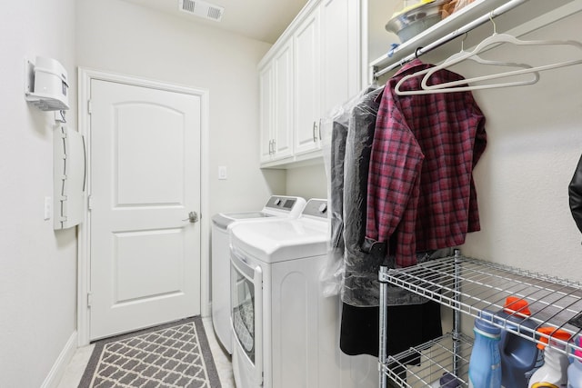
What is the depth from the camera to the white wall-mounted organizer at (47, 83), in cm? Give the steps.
Opposite edges: (46, 57), (46, 111)
Physical span across the view ≈ 27.6 cm
Span in the image = 111 - 57 = 54 px
Focal length ≈ 270 px
Depth = focal length × physical span / span in the image = 270 × 27.6 / 54 = 138.0 cm
